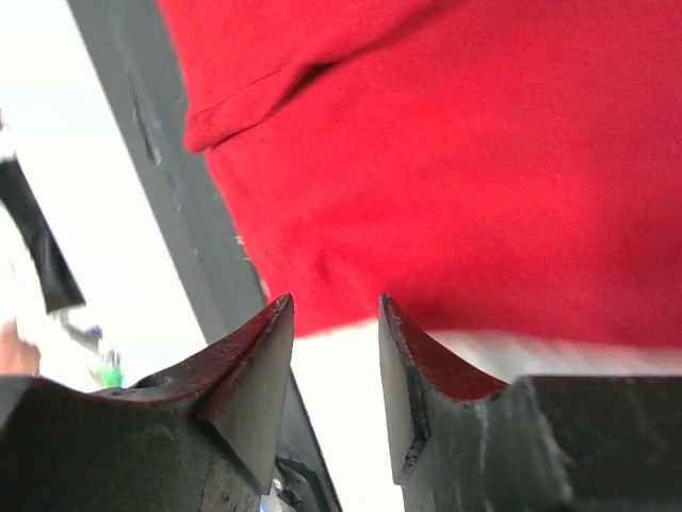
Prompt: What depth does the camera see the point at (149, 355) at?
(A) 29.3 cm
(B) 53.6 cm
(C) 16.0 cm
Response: (B) 53.6 cm

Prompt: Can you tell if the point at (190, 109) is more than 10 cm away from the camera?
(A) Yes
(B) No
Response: (A) Yes

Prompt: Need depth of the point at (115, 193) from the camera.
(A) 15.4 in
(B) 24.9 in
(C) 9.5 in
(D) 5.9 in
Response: (A) 15.4 in

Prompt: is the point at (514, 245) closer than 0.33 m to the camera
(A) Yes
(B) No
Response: (A) Yes

